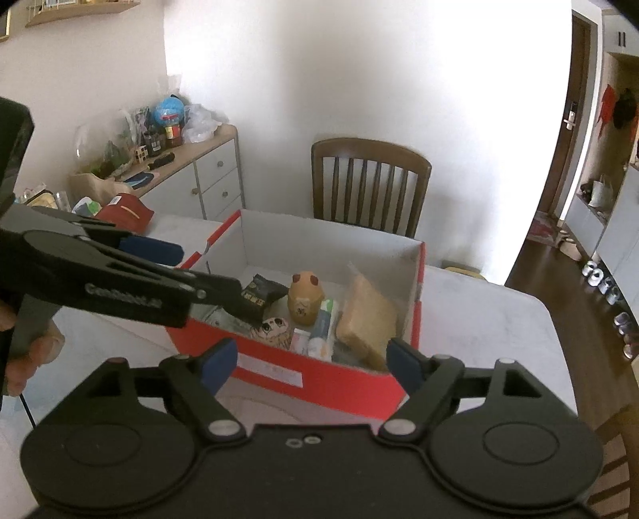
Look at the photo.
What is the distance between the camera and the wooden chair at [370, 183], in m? I'd estimate 1.105m.
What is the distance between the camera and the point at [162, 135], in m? I'd estimate 0.964m.
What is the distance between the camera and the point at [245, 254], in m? I'd estimate 0.485m.
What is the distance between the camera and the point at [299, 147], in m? I'd estimate 1.104m.
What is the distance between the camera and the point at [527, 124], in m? I'd estimate 0.754m.
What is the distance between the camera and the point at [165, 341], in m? I'd estimate 0.372m.
